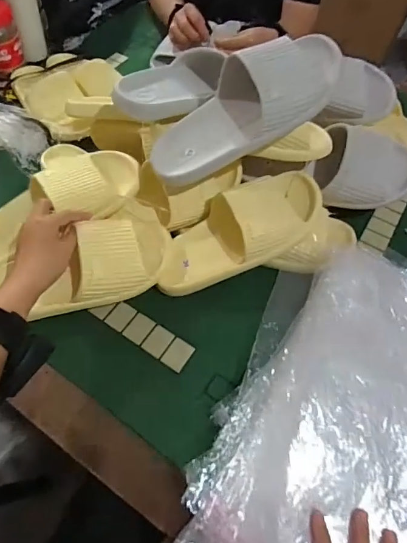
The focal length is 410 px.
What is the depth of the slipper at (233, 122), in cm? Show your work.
Edges: (149, 161), (337, 46)
True size across the line of sight ≈ 27.7 cm
Size in pixels = √((337 - 149)² + (161 - 46)²) = 220 px
Depth = focal length × true size / size in pixels = 410 × 27.7 / 220 = 51.6 cm
